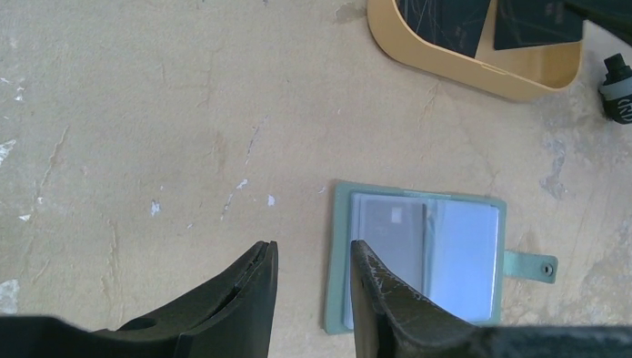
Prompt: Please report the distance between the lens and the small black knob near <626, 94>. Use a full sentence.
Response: From the look of it, the small black knob near <626, 94> is 36.1 centimetres from the camera.

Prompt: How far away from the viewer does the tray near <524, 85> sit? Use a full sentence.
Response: In camera coordinates, the tray near <524, 85> has a depth of 30.3 centimetres.

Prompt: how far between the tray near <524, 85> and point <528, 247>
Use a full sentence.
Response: A straight line from the tray near <524, 85> to point <528, 247> would be 14.3 centimetres long.

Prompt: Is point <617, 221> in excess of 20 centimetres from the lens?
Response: yes

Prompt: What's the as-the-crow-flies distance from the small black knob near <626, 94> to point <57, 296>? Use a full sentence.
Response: The vector from the small black knob near <626, 94> to point <57, 296> has a length of 48.6 centimetres.

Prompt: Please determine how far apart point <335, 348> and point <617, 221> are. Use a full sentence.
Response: The straight-line distance between point <335, 348> and point <617, 221> is 32.9 centimetres.

